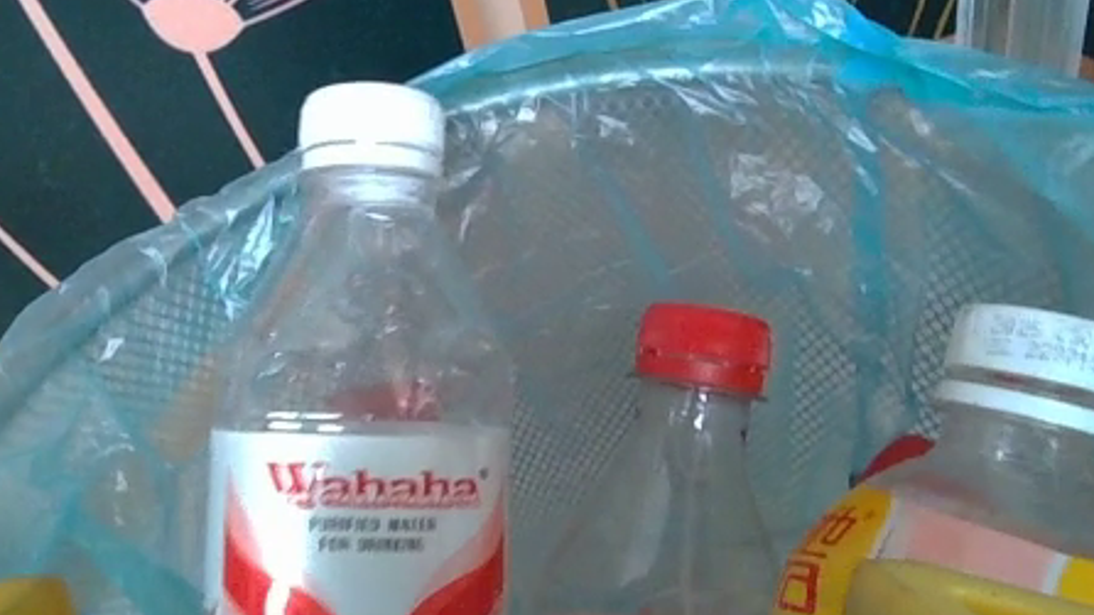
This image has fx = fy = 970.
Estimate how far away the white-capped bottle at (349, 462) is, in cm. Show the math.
Actual size ~ 5.8 cm
Endpoints: (213, 459), (507, 466)
Size in pixels = sqrt((507 - 213)**2 + (466 - 459)**2) = 294 px
Depth = focal length * actual size / size in pixels = 970 * 5.8 / 294 = 19.1 cm
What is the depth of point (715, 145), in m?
0.225
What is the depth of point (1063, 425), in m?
0.166
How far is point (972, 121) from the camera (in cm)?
18.8
